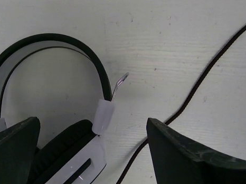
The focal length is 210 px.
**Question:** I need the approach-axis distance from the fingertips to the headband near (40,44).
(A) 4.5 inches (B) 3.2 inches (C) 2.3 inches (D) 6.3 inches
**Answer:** A

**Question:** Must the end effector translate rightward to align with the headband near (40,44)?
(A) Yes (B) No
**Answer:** B

